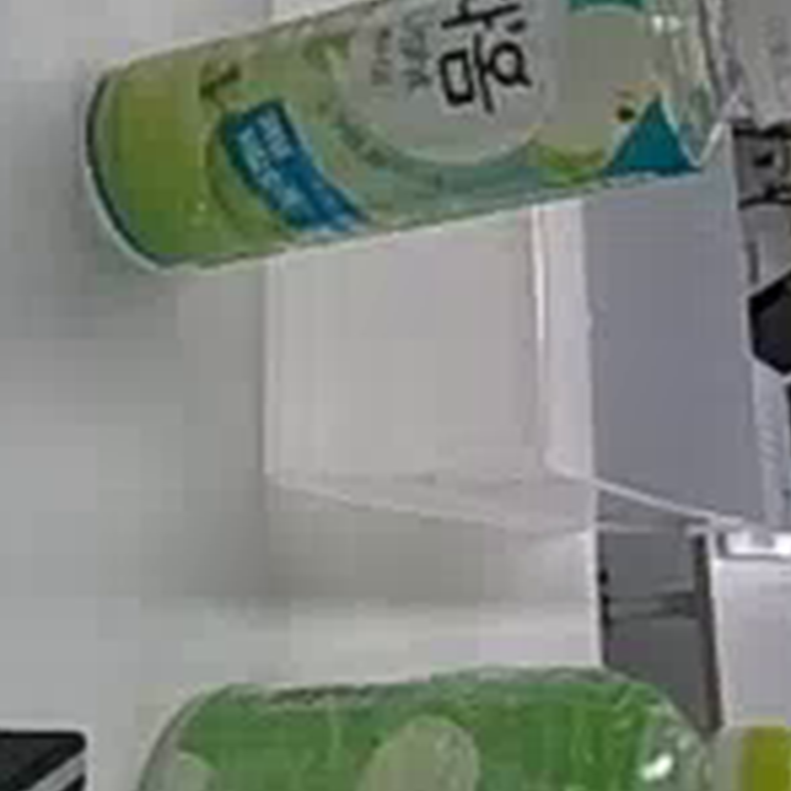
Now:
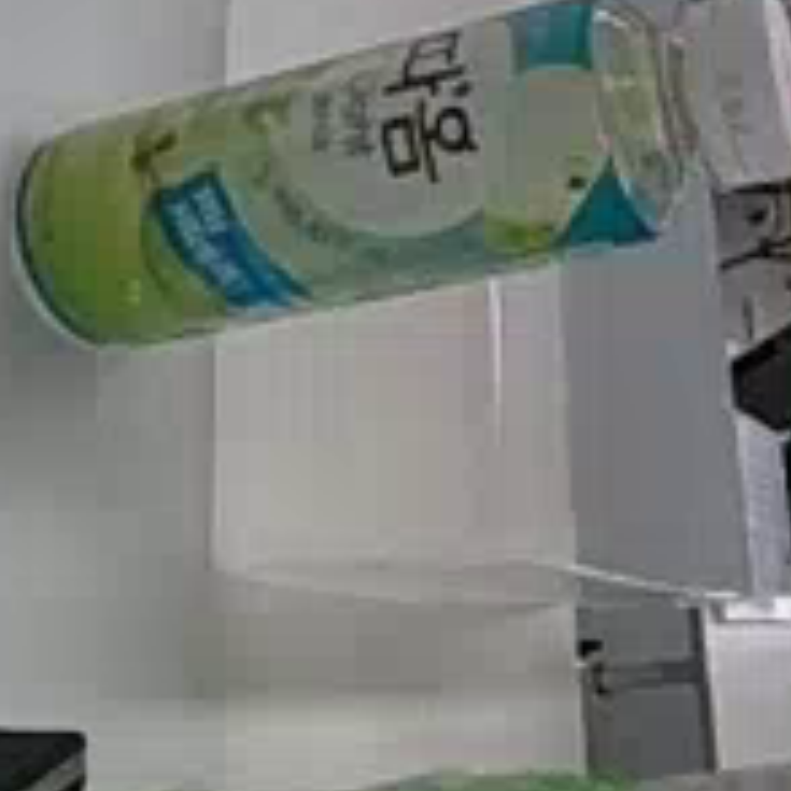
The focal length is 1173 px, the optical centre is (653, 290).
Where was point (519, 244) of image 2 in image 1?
[568, 173]
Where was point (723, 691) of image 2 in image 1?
[726, 624]
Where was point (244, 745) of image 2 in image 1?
[295, 645]
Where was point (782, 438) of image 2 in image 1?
[788, 380]
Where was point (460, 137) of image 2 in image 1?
[514, 70]
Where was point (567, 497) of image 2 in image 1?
[588, 427]
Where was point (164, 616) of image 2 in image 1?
[223, 522]
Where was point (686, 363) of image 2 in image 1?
[704, 299]
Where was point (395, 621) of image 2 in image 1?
[429, 537]
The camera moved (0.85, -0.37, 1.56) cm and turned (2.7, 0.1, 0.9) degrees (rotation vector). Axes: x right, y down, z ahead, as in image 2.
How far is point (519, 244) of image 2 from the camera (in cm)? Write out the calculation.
Match in image 1: (568, 173)
Lens distortion: small
Without the rotation = (568, 173) rotated by (-2.7, -0.1, -0.9) degrees = (565, 230)
Parallax in x = 565 - 519 = 46 px
Pixels from centre = 565 - 653 = -88 px
Depth = (focal length × move right - pixels from centre × move ahead) / parallax = (1173 × 0.85 - (-88) × 1.56) / 46 = (997.05 - (-137.28)) / 46 = 1134.33 / 46 = 24.7 cm
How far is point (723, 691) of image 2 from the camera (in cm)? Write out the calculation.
Match in image 1: (726, 624)
Lens distortion: small
Without the rotation = (726, 624) rotated by (-2.7, -0.1, -0.9) degrees = (731, 683)
Parallax in x = 731 - 723 = 8 px, too small to triangulate
Estimated depth ≈ 117.5 cm
